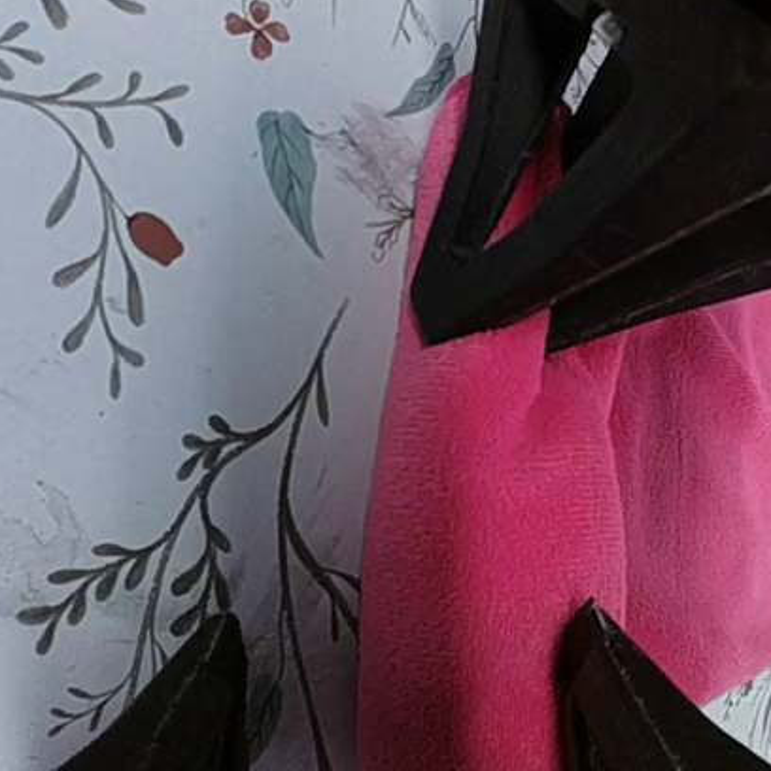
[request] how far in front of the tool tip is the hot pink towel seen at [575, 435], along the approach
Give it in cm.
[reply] 2.7 cm.
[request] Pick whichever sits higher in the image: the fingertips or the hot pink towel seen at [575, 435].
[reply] The hot pink towel seen at [575, 435].
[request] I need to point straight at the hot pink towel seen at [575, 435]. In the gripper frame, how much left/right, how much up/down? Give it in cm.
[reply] Right by 3.0 cm / up by 2.1 cm.
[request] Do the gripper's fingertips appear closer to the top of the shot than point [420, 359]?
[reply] No.
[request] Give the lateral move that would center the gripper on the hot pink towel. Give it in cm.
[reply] Right by 3.0 cm.
